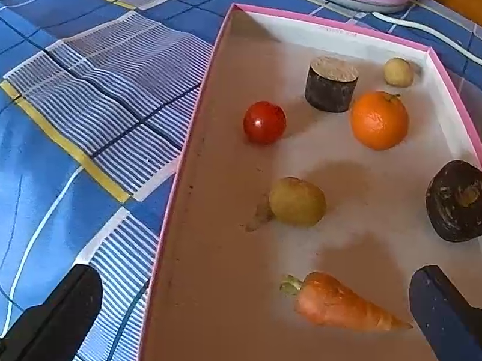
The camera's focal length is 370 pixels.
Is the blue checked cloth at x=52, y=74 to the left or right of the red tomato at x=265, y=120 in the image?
Left.
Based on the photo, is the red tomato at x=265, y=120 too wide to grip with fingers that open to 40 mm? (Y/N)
N.
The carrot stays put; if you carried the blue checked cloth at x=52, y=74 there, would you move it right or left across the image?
Right.
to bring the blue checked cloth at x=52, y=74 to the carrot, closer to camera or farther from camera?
Closer.
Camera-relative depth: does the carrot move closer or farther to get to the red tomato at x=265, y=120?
Farther.
